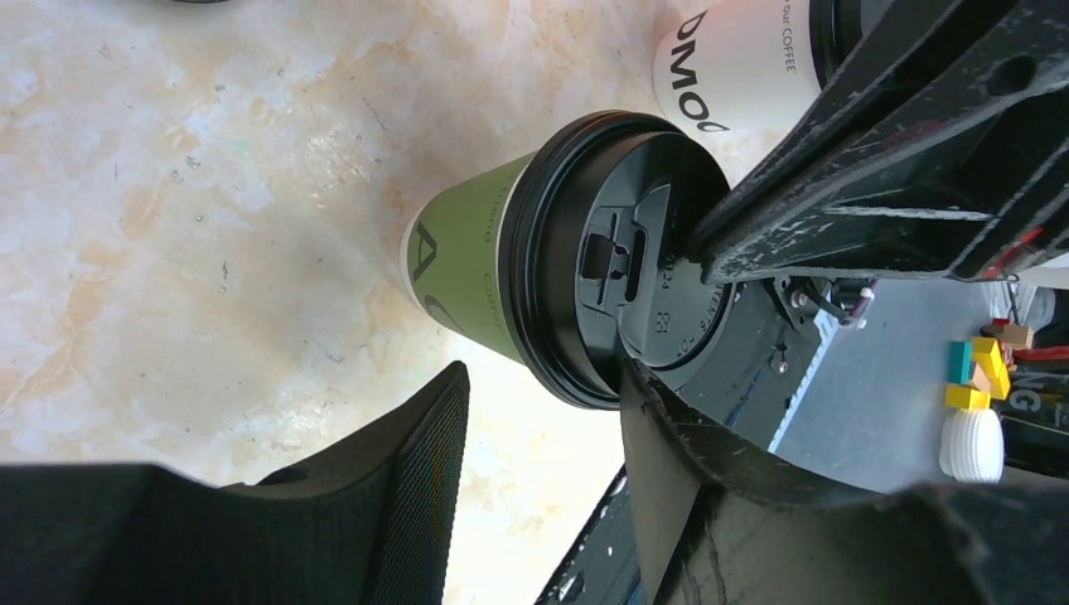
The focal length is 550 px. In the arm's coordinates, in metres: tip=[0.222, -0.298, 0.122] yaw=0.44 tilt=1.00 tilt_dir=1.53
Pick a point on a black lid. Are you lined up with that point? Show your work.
Black lid: pixel (606, 295)
Going straight down, the gripper lands at: (543, 373)
Offset right in the image: about 0.013 m
Offset up in the image: about 0.020 m
Image right, in the arm's axes = (cos(yaw), sin(yaw)) = (cos(0.44), sin(0.44)) = (0.905, 0.426)
Image up, in the arm's axes = (-sin(yaw), cos(yaw)) = (-0.426, 0.905)
Move = offset right * image right + offset up * image up = 0.013 * (0.905, 0.426) + 0.020 * (-0.426, 0.905) = (0.003, 0.024) m
Target = tip + move = (0.222, -0.298) + (0.003, 0.024) = (0.225, -0.274) m
Distance to move = sqrt(0.003^2 + 0.024^2) = 0.024 m
Lined up (within 0.02 m)? 0.024 >= 0.02, so no
